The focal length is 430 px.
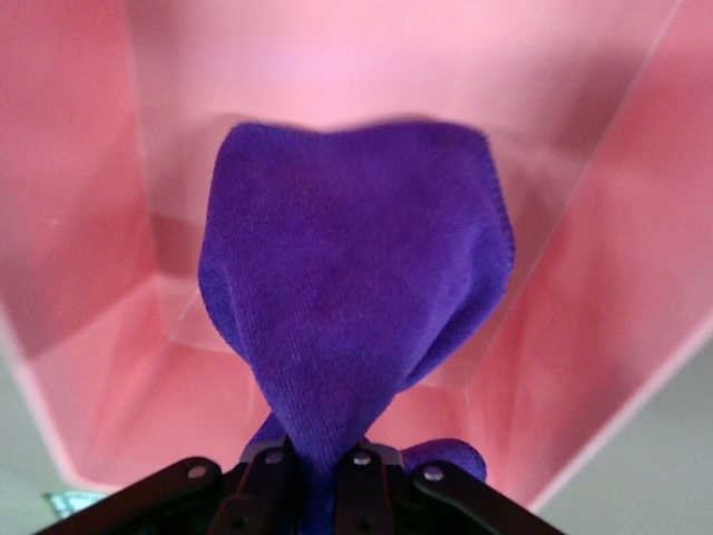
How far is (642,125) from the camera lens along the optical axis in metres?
0.178

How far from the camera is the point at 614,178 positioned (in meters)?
0.190

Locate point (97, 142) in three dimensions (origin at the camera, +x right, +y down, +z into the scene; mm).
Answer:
(-110, -54, 180)

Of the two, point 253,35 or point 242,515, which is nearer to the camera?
point 242,515

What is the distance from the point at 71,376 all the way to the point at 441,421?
22.4 centimetres

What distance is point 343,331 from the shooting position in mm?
143

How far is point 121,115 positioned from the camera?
192 mm

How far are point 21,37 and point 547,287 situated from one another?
9.48 inches

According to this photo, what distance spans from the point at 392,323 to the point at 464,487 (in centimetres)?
5.8

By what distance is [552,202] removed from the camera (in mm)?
223

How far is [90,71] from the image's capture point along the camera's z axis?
6.54 inches

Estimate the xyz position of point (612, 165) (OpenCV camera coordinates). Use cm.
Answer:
(11.4, -4.7, 19.2)

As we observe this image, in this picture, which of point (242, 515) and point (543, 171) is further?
point (543, 171)

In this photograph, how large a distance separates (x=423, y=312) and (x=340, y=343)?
3.4 centimetres

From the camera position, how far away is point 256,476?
110mm

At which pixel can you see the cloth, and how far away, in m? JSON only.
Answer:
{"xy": [357, 290], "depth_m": 0.154}

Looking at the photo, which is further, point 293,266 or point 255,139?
point 255,139

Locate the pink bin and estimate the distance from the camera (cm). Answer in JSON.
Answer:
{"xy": [602, 280], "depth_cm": 18.6}

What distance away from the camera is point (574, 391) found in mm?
191
